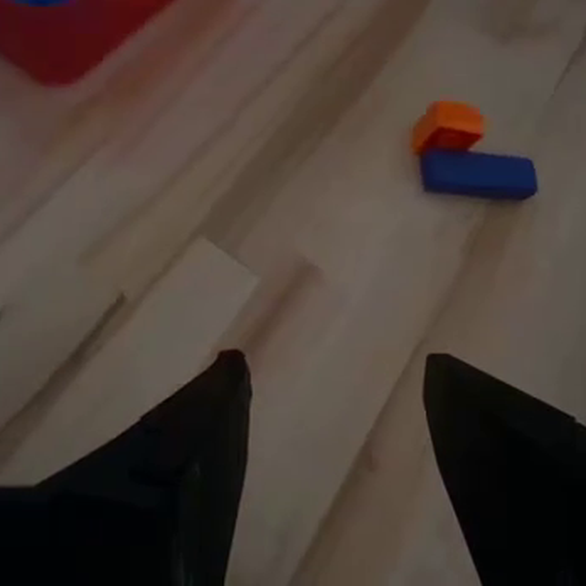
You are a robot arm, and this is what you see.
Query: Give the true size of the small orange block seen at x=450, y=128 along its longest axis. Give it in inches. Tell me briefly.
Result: The real-world length of the small orange block seen at x=450, y=128 comes to approximately 1.6 inches.
